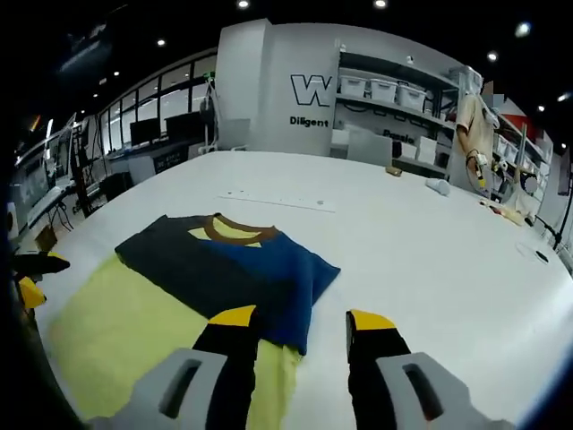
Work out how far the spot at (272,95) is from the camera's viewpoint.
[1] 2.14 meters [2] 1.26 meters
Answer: 1
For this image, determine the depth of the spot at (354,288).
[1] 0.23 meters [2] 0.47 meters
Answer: 1
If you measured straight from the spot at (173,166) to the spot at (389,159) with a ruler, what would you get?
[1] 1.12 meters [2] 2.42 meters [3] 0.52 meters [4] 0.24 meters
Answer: 2
